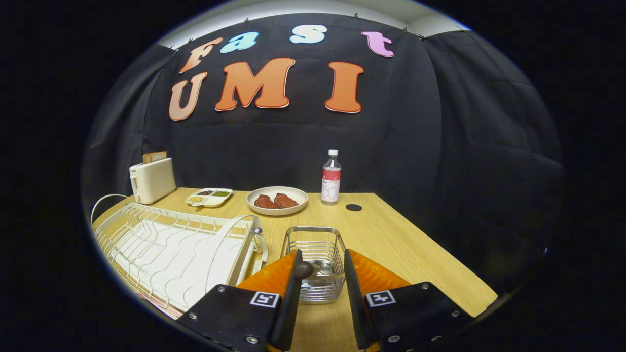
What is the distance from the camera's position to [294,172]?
65.8 cm

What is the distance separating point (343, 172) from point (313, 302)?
57.4 cm

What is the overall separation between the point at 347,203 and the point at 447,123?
70.7 centimetres

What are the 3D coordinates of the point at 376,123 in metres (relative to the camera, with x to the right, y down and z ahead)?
(0.264, -0.258, 0.630)

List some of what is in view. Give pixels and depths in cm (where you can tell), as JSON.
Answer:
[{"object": "bottle", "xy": [331, 177], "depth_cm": 48.5}, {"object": "wire basket", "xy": [314, 264]}]

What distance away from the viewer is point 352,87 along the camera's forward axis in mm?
595

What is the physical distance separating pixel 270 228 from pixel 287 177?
338 mm

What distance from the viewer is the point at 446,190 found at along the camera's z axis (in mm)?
608

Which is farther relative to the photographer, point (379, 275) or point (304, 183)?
point (304, 183)

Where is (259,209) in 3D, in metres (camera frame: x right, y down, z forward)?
(-0.137, 0.096, 0.402)

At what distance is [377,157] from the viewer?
0.661m

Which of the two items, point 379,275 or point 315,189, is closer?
point 379,275

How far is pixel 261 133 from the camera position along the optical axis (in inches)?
24.43

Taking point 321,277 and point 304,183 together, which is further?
point 304,183

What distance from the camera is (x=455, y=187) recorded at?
55.2 centimetres

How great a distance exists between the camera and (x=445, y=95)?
0.566 m

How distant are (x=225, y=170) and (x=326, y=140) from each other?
0.447m

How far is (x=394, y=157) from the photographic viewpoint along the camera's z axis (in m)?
0.662
